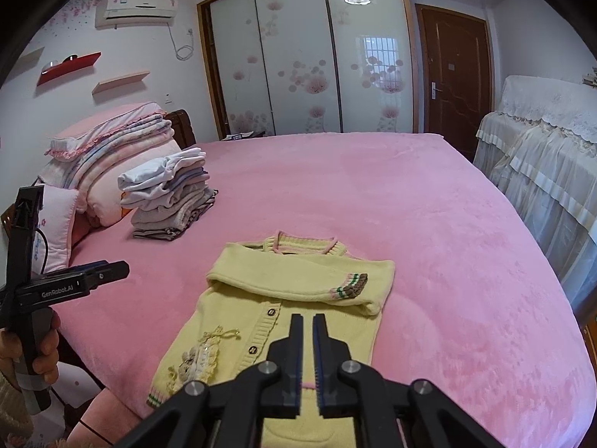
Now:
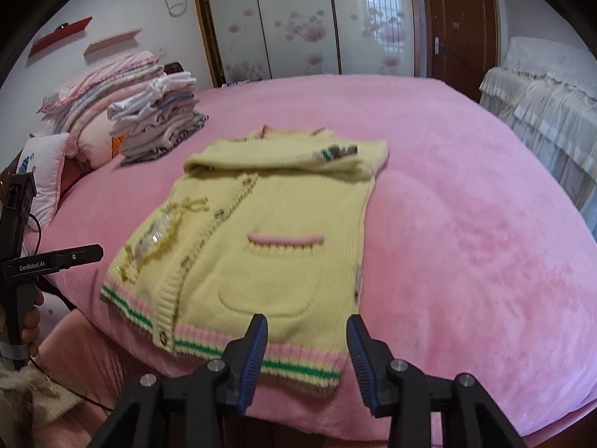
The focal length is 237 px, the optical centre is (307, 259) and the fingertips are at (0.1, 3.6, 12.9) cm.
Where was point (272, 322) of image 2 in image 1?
[306, 444]
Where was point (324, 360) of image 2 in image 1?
out of view
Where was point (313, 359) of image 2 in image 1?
out of view
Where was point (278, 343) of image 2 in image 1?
out of view
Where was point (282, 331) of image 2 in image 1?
out of view
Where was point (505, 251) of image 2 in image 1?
[482, 372]
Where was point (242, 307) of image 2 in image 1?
[284, 434]
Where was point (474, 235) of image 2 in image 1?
[458, 360]
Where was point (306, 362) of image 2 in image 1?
out of view
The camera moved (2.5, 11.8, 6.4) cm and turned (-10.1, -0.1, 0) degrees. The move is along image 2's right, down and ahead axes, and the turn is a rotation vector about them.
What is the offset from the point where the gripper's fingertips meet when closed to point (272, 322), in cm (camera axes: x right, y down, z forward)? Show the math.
Match in image 1: (306, 444)
Lens distortion: too large to triangulate
Depth by eye ≈ 16.3 cm
Right of the camera ≈ -2.5 cm
Down from the camera ≈ 4.5 cm
Offset = (right, down, depth) - fingertips = (-2.5, 4.5, 16.3) - (0.1, 3.6, 12.9) = (-2.6, 0.9, 3.4) cm
Between the fingers? no
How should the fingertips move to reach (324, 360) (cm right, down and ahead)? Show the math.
Match in image 1: out of view, so can't triangulate
Depth by eye ≈ 14.4 cm
Right of the camera ≈ 1.1 cm
Down from the camera ≈ 6.6 cm
Offset = (right, down, depth) - fingertips = (1.1, 6.6, 14.4) - (0.1, 3.6, 12.9) = (1.0, 3.0, 1.5) cm
Between the fingers? no
